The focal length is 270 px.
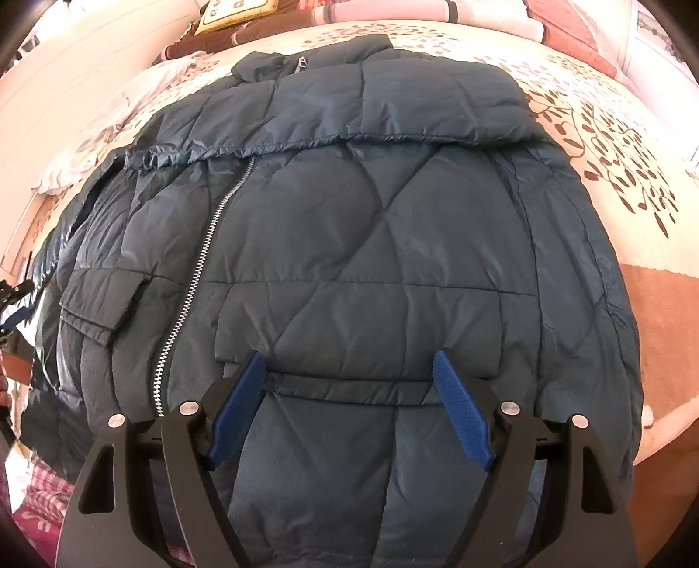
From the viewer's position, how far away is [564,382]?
0.10m

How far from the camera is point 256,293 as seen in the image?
12.8 cm

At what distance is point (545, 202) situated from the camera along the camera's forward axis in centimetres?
13.8

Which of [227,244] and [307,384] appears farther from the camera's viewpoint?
[227,244]

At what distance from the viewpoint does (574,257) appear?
11.8cm

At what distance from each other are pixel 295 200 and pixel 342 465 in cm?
14.2

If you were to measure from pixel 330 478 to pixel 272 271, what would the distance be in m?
0.10

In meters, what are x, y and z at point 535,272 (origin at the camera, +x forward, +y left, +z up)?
(0.120, -0.101, 0.008)

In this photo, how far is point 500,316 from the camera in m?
0.11

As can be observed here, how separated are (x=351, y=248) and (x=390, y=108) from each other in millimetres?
117

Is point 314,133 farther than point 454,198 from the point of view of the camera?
Yes

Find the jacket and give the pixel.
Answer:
[350, 245]

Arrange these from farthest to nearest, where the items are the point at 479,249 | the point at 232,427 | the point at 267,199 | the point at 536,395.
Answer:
1. the point at 267,199
2. the point at 479,249
3. the point at 536,395
4. the point at 232,427

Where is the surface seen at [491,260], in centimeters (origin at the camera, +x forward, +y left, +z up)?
(12.5, -7.4, 1.4)

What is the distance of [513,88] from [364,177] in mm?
180

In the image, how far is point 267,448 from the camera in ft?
0.33

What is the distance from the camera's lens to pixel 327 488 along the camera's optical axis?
93 mm

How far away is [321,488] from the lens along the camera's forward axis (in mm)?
93
